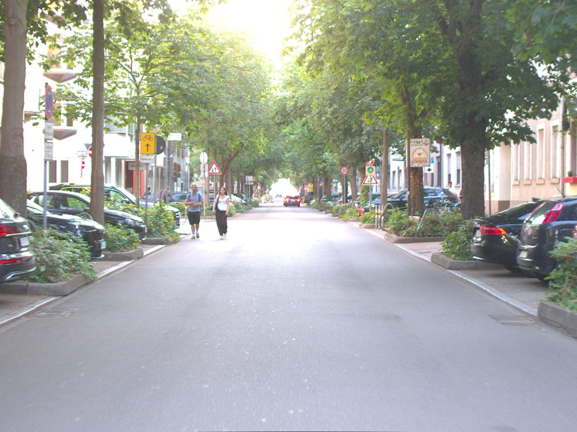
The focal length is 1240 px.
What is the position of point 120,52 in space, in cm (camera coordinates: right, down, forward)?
(-412, -399, 3033)

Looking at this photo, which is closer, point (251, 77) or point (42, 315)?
point (42, 315)

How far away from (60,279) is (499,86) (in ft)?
31.6

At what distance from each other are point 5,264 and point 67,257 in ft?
11.5

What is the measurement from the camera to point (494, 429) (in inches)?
330

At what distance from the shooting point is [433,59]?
2555 centimetres

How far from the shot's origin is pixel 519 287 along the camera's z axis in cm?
2040

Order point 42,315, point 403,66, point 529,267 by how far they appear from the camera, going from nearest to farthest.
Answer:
point 42,315, point 529,267, point 403,66

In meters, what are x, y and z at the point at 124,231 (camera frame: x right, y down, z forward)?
(-3.80, 0.36, 28.62)

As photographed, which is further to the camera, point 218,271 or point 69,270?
point 218,271

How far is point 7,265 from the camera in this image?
52.3 ft

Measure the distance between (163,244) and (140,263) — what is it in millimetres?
6595

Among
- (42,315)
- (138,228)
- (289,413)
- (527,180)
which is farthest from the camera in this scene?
(527,180)

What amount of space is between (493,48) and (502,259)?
13.5ft

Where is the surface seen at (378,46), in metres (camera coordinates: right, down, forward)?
(1.76, -3.30, 24.15)

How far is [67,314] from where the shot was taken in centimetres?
1670

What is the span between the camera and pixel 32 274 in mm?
16568

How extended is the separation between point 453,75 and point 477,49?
106 inches

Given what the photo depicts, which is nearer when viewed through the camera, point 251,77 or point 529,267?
point 529,267

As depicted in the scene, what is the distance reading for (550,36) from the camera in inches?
553

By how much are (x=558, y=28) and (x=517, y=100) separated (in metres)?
8.26

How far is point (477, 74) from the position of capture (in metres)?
25.7

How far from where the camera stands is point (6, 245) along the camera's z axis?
1613cm
